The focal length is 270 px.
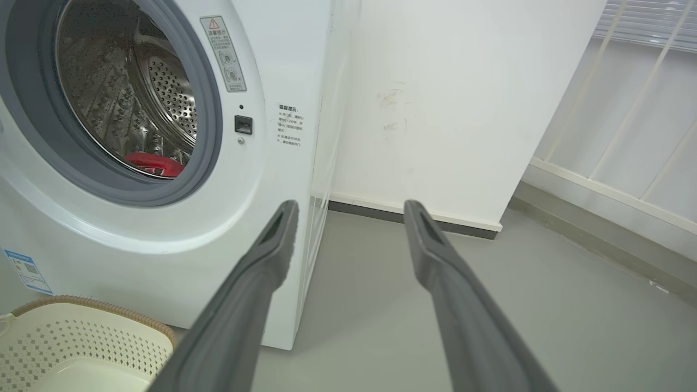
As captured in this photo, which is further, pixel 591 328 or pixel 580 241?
pixel 580 241

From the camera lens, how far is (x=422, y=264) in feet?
0.295

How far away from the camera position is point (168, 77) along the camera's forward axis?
71.6 cm

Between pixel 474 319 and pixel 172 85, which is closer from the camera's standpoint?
pixel 474 319

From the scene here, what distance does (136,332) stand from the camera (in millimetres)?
440

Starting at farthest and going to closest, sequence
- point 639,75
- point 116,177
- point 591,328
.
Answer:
point 639,75 > point 591,328 > point 116,177

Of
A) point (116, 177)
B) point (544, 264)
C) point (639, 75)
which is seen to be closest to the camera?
point (116, 177)

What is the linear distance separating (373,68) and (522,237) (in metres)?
0.929

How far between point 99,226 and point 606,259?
5.373 feet

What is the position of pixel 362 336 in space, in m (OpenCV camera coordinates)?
(0.035, 0.344, 0.634)

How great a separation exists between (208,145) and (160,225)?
0.190 metres

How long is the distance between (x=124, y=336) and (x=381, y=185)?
826 millimetres

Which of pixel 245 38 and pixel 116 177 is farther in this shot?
pixel 116 177

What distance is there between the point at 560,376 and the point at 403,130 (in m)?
0.790

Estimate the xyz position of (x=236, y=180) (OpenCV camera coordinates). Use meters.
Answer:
(-0.162, -0.017, 0.391)

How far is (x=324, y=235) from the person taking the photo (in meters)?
0.954

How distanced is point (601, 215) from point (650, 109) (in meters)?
0.526

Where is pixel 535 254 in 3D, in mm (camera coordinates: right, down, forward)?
(735, 247, 1044)

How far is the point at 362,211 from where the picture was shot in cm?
108.9

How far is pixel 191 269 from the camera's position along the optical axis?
45.8 cm

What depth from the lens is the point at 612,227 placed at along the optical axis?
1.237m

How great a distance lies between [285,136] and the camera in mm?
333

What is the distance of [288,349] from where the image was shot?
55.7cm
